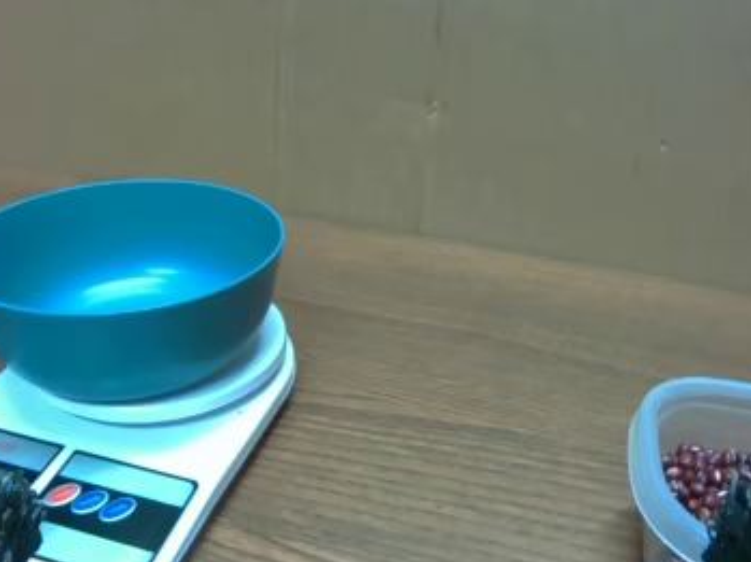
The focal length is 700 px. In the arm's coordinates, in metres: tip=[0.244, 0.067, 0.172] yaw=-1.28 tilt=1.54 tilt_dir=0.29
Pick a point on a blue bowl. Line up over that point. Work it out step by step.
Blue bowl: pixel (115, 274)
Spot straight below the gripper: below the image
Error right in the image ~ -0.164 m
Error up in the image ~ 0.325 m
Image right, in the arm's axes = (cos(yaw), sin(yaw)) = (cos(-1.28), sin(-1.28)) = (0.287, -0.958)
Image up, in the arm's axes = (-sin(yaw), cos(yaw)) = (0.958, 0.287)
Move = error right * image right + error up * image up = -0.164 * (0.287, -0.958) + 0.325 * (0.958, 0.287) = (0.264, 0.250) m
New position = tip + move = (0.244, 0.067) + (0.264, 0.250) = (0.508, 0.317) m
Distance to move = sqrt(0.264**2 + 0.250**2) = 0.364 m
Lined up before moving (within 0.02 m)? 0.364 >= 0.02, so no
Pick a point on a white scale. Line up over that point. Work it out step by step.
White scale: pixel (130, 466)
Spot straight below the gripper: below the image
Error right in the image ~ -0.110 m
Error up in the image ~ 0.183 m
Image right, in the arm's axes = (cos(yaw), sin(yaw)) = (cos(-1.28), sin(-1.28)) = (0.287, -0.958)
Image up, in the arm's axes = (-sin(yaw), cos(yaw)) = (0.958, 0.287)
Move = error right * image right + error up * image up = -0.110 * (0.287, -0.958) + 0.183 * (0.958, 0.287) = (0.144, 0.158) m
New position = tip + move = (0.244, 0.067) + (0.144, 0.158) = (0.388, 0.225) m
Distance to move = sqrt(0.144**2 + 0.158**2) = 0.214 m
Lined up before moving (within 0.02 m)? 0.214 >= 0.02, so no
